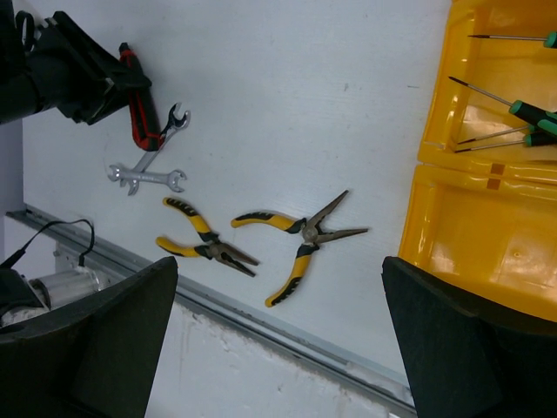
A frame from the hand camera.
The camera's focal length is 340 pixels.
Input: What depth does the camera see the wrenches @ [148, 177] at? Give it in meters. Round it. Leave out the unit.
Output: 0.48
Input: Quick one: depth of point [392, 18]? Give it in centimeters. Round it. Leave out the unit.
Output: 31
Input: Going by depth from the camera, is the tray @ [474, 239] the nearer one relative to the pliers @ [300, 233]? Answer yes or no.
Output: yes
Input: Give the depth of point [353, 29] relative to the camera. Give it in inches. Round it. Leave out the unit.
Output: 13
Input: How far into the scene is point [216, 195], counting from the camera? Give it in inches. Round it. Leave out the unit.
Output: 17
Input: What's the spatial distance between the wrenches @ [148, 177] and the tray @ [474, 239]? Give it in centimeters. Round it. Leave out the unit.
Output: 41
